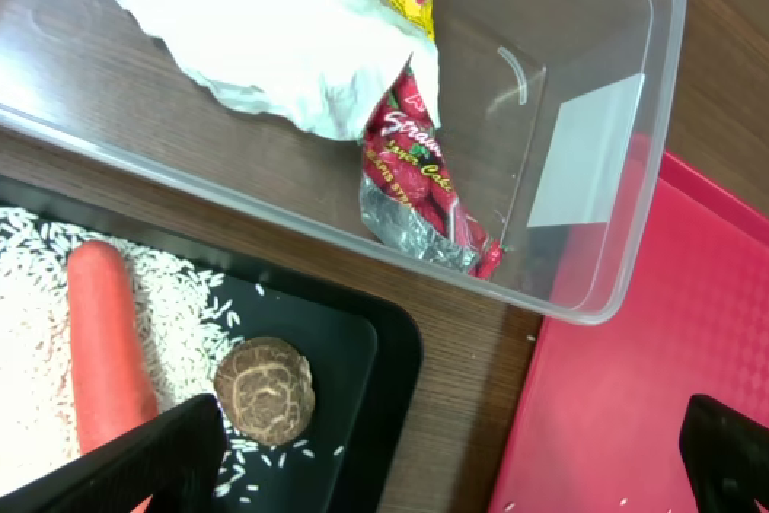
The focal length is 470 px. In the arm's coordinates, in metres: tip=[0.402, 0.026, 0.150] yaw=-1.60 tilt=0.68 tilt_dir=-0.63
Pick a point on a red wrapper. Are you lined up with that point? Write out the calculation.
Red wrapper: at (412, 165)
Where the gripper would land if lowered straight down: (322, 342)
Gap right in the image ≈ 0.029 m
Gap up in the image ≈ 0.082 m
Image right, in the arm's axes = (cos(yaw), sin(yaw)) = (cos(-1.60), sin(-1.60)) = (-0.029, -1.000)
Image up, in the arm's axes = (-sin(yaw), cos(yaw)) = (1.000, -0.029)
Move = gap right * image right + gap up * image up = 0.029 * (-0.029, -1.000) + 0.082 * (1.000, -0.029) = (0.081, -0.031) m
New position = tip + move = (0.402, 0.026) + (0.081, -0.031) = (0.483, -0.005) m
Distance to move = sqrt(0.081^2 + (-0.031)^2) = 0.087 m
Lined up (within 0.02 m)? 0.087 >= 0.02, so no
